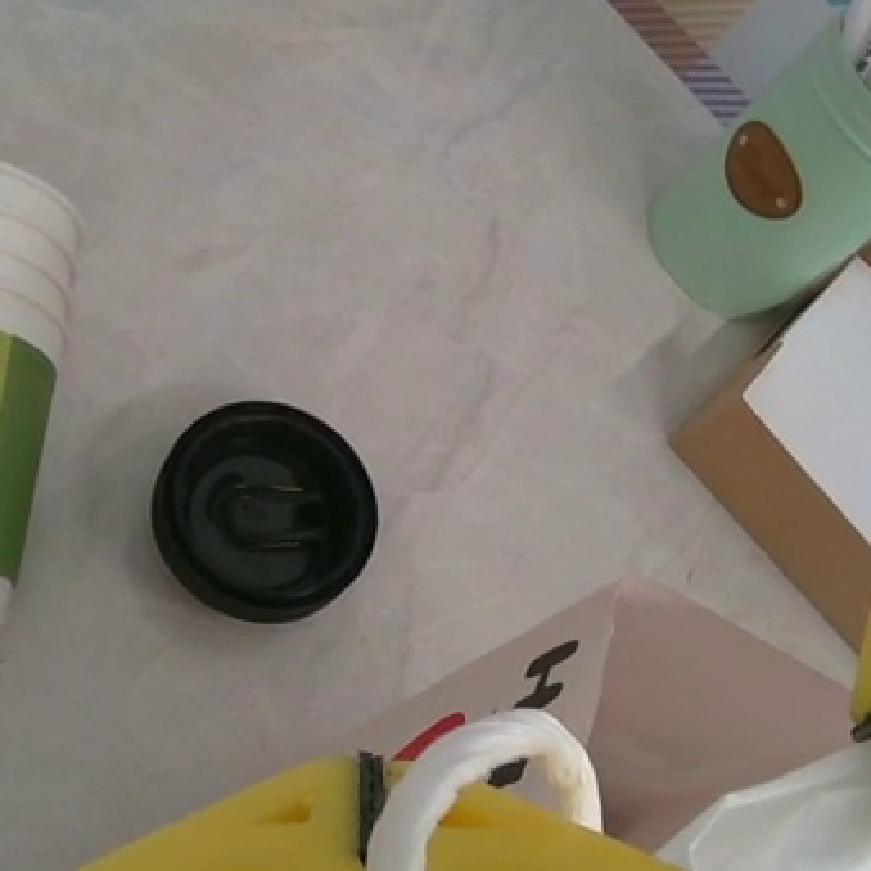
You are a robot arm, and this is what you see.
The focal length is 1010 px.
What's the grasp width for the black lid? Measure in cm. Tell me briefly. My estimate is 8.6 cm.
